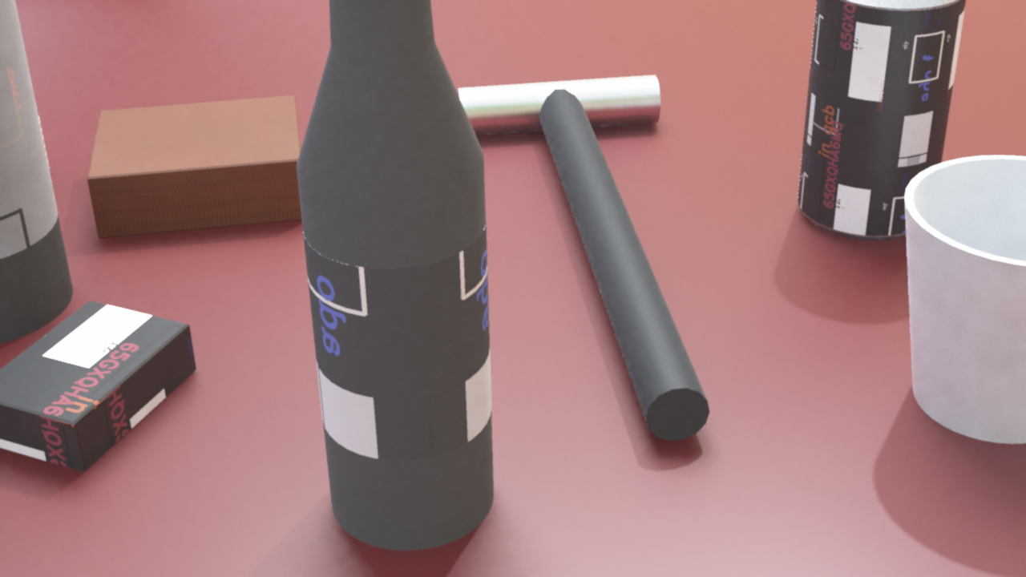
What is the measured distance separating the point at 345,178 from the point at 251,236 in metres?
0.280

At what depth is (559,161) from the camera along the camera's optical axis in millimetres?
737

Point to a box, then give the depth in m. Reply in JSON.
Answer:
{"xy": [195, 166], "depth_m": 0.702}

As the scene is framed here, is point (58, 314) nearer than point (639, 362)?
No

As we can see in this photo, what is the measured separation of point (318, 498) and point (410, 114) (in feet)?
0.555

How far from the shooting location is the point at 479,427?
1.648 feet

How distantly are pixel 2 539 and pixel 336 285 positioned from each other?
16.6 cm

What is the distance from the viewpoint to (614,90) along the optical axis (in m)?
0.796

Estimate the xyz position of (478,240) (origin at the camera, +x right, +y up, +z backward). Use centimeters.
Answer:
(-1.1, 1.5, -46.8)

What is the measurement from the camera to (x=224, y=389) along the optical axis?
59.8cm

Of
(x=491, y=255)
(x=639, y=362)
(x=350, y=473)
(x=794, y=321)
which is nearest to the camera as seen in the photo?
(x=350, y=473)

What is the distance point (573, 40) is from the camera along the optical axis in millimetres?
925

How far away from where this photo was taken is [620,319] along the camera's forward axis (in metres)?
0.603

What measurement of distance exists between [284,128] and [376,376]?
0.294 meters

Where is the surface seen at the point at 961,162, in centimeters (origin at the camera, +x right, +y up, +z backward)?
(17.7, 5.0, -57.4)

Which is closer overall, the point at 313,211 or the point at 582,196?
the point at 313,211

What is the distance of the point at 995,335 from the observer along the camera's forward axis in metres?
0.528

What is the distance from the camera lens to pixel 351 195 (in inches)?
17.37
